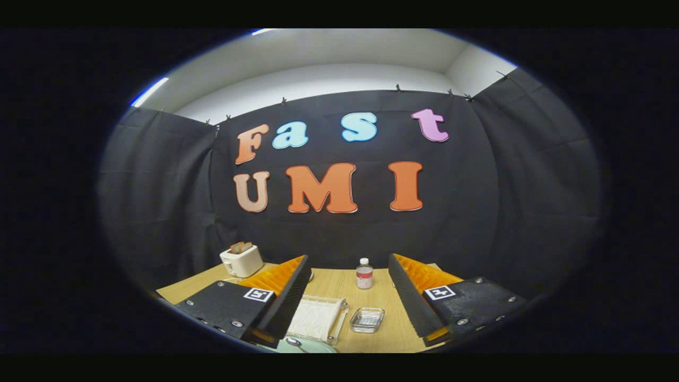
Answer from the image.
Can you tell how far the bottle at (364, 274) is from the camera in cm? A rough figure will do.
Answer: It's about 52 centimeters away.
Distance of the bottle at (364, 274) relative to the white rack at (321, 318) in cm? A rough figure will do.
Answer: The distance is about 22 centimeters.
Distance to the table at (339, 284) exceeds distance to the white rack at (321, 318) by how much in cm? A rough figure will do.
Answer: 21 centimeters behind.
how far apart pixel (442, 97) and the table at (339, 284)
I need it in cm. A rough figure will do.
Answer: The distance is about 114 centimeters.
